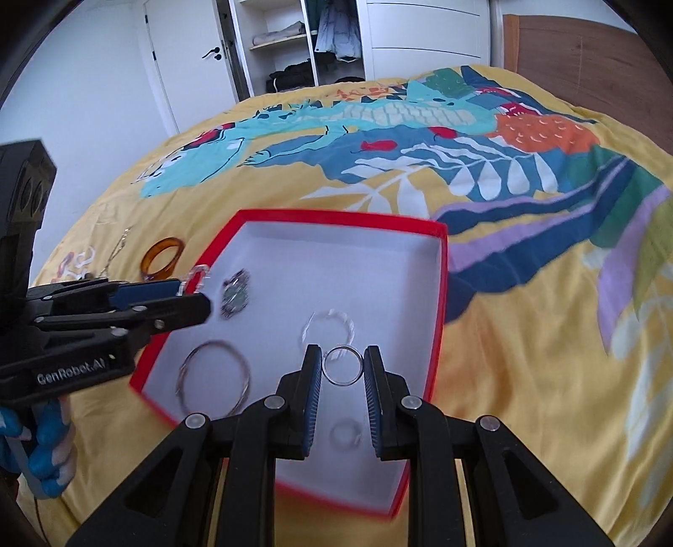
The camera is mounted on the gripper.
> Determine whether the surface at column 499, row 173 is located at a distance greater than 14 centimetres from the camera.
yes
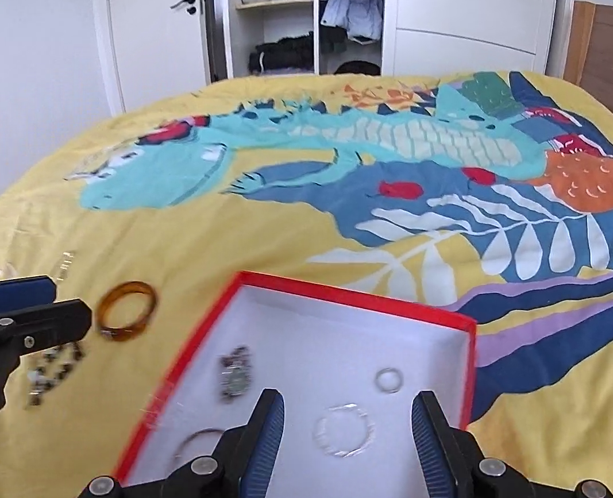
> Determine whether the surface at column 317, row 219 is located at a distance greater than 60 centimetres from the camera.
no
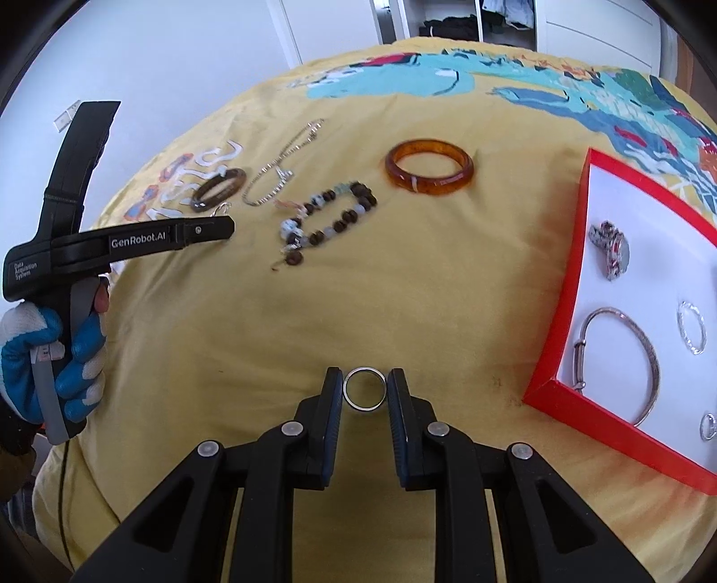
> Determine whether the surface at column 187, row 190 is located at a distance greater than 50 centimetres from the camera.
no
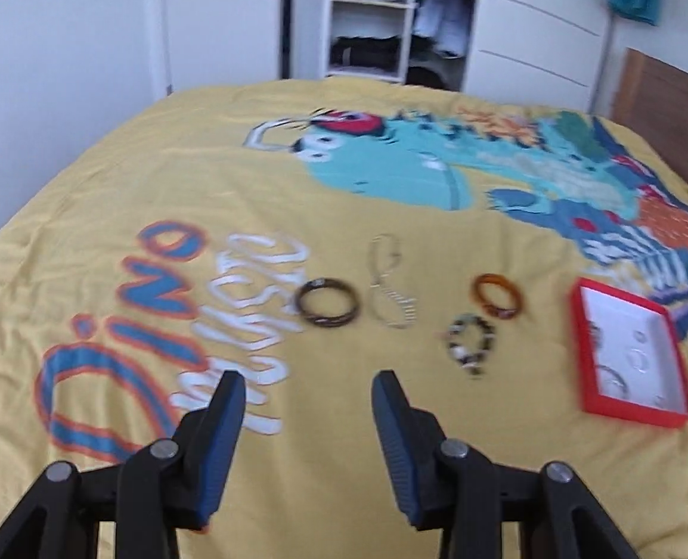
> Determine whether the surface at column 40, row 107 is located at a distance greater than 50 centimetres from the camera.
yes
